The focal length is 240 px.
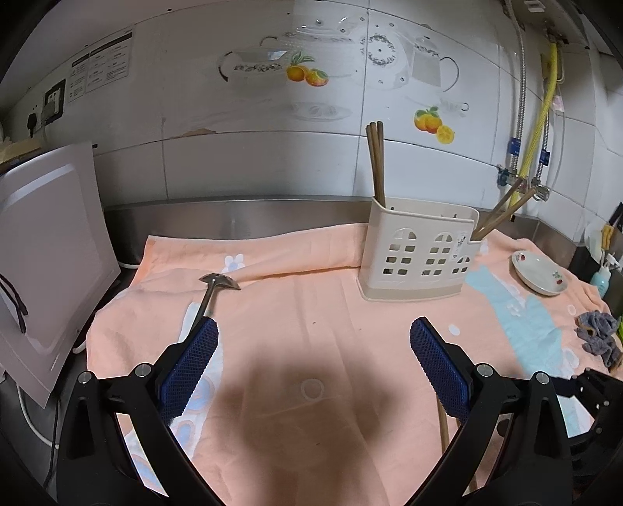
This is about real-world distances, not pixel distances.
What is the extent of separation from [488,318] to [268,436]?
36.3 centimetres

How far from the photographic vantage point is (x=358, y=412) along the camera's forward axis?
192 mm

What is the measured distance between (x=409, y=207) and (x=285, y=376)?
28.5 cm

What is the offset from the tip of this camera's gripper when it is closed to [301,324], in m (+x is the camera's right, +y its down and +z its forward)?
(-0.015, 0.058, 0.164)

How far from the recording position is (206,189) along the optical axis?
36.4cm

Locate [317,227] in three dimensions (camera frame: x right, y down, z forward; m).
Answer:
(0.007, -0.041, 0.398)

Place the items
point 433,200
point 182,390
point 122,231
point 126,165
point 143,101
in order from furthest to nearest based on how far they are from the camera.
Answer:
point 433,200 → point 122,231 → point 126,165 → point 143,101 → point 182,390

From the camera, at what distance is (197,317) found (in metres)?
0.253

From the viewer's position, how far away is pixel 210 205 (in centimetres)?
35.3

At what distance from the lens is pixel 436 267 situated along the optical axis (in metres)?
0.322

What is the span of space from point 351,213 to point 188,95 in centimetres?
33.9

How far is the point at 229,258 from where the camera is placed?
385 millimetres

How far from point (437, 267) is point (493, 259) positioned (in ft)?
0.969

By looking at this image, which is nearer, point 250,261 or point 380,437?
point 380,437

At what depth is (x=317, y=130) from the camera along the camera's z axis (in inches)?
13.60

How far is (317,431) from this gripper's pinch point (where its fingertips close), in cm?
13.7

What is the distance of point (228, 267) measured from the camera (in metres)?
0.373

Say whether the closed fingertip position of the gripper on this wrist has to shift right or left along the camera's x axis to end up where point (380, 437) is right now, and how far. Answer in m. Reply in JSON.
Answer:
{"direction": "right", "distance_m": 0.063}

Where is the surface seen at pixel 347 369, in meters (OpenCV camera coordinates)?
(0.037, 0.130, 0.239)

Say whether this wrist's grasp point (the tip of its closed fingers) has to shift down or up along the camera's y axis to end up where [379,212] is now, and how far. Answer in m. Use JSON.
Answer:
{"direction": "up", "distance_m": 0.083}

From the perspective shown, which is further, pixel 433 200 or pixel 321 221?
pixel 433 200

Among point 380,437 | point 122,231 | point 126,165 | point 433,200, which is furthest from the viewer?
point 433,200

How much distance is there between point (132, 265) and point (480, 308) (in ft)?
2.096

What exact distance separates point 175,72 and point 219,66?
0.076m

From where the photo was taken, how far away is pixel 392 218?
0.925 feet

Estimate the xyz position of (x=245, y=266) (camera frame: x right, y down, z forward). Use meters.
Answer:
(-0.110, 0.023, 0.372)

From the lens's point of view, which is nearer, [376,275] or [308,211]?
[376,275]
